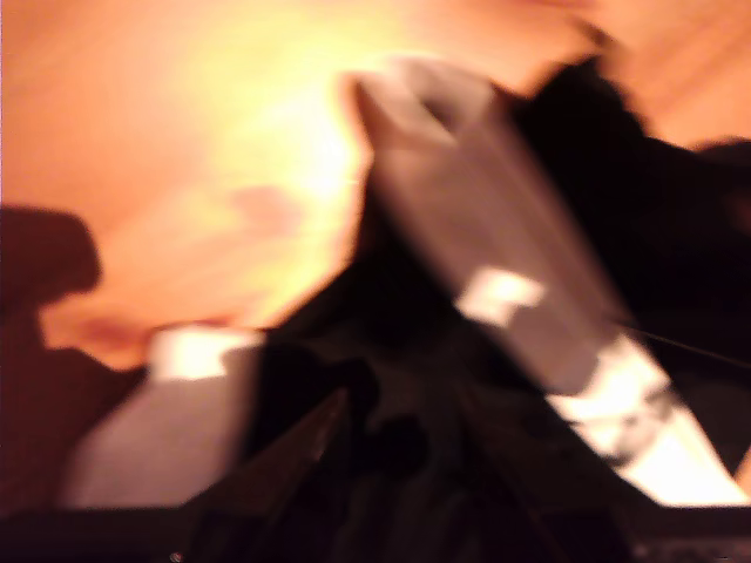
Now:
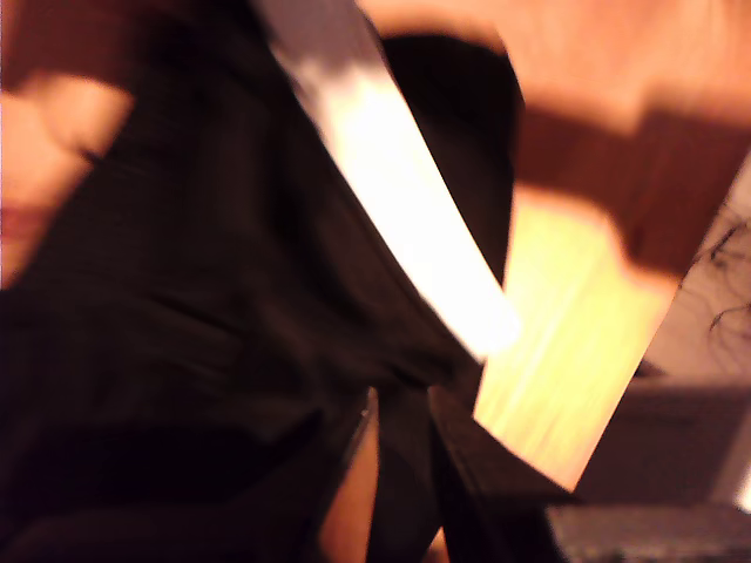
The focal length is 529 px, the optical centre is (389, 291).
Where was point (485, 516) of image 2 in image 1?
on the gripper
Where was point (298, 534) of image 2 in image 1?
on the gripper
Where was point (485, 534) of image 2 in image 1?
on the gripper
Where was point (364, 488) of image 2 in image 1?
on the gripper
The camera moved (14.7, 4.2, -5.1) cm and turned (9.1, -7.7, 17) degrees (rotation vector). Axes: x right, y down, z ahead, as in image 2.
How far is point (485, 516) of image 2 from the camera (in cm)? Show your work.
In image 1: it moves with the camera, so can't triangulate
Estimated depth ≈ 7.9 cm
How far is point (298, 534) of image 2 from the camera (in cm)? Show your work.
In image 1: it moves with the camera, so can't triangulate
Estimated depth ≈ 6.8 cm
